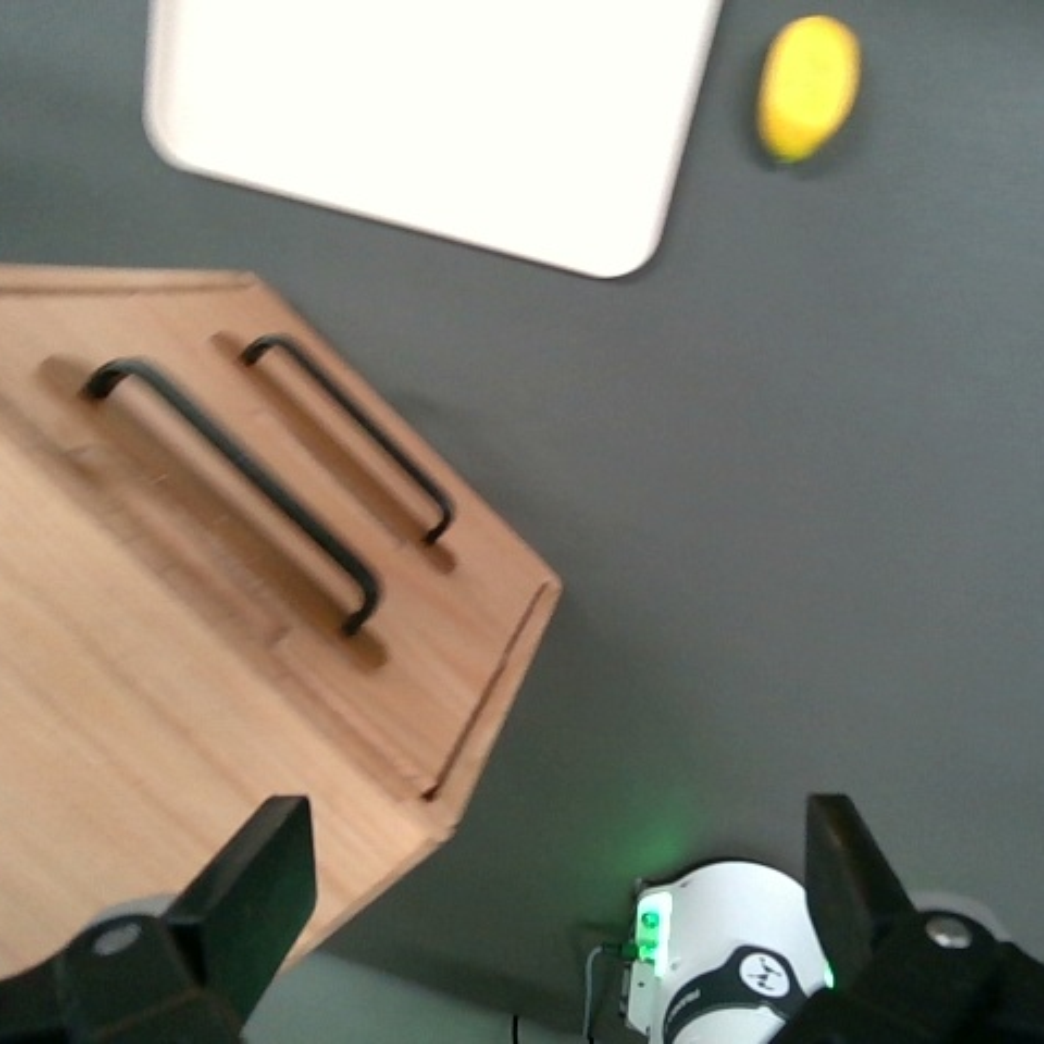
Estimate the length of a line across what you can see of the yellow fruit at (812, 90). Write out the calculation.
Actual size ≈ 6.1 cm
Opposite edges: (761, 78), (854, 101)
Size in pixels = sqrt((854 - 761)^2 + (101 - 78)^2) = 96 px
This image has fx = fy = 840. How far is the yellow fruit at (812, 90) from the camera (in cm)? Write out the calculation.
Distance = focal length * actual size / size in pixels = 840 * 6.1 / 96 = 53.4 cm
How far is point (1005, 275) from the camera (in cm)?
57.6
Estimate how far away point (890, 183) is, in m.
0.568
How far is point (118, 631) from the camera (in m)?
0.349
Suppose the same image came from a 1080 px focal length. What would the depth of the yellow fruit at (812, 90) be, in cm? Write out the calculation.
Distance = focal length * actual size / size in pixels = 1080 * 6.1 / 96 = 68.6 cm
